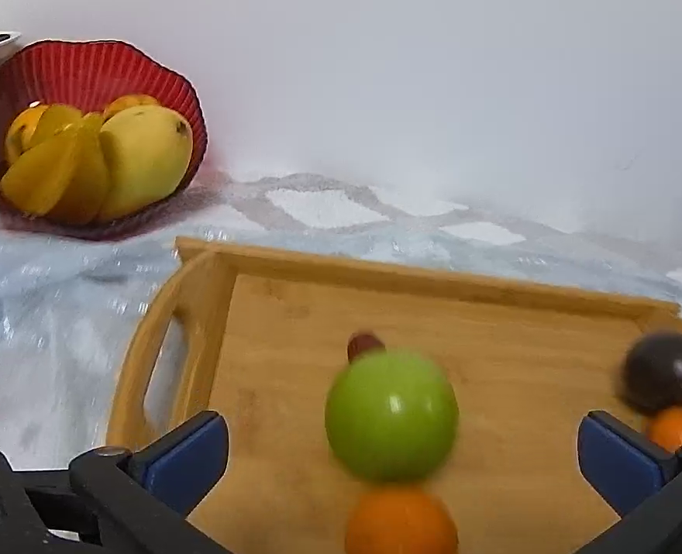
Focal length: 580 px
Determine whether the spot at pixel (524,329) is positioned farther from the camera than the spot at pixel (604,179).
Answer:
no
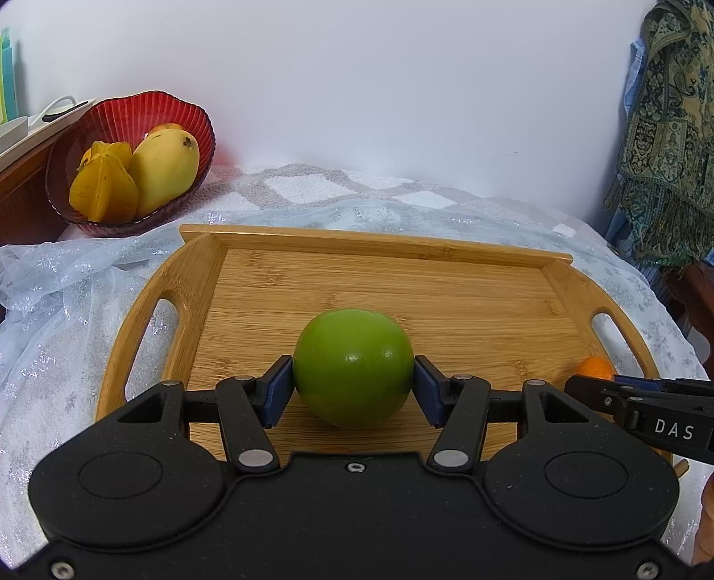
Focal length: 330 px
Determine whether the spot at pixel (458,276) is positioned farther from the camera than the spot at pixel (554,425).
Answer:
yes
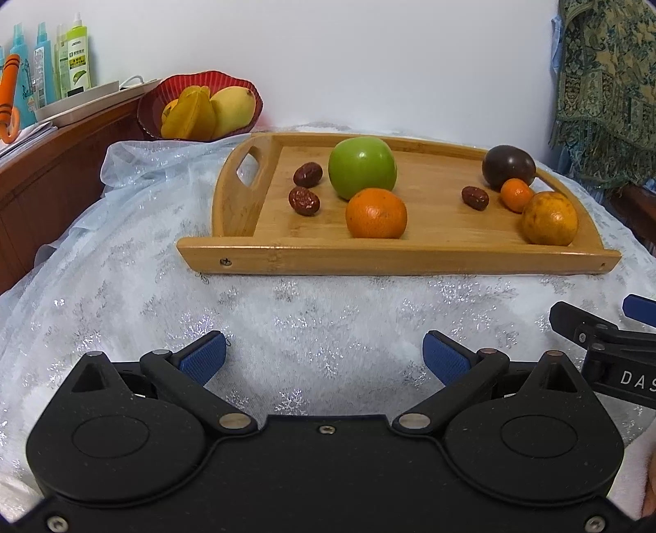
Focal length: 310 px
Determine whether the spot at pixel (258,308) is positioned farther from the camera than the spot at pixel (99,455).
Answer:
yes
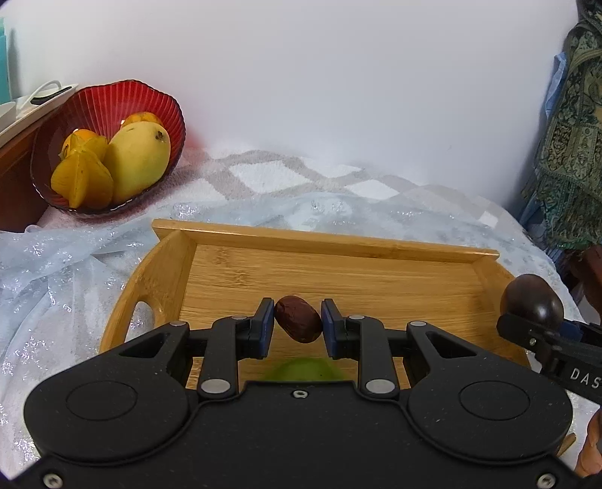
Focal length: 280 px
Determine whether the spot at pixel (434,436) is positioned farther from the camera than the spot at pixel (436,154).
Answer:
no
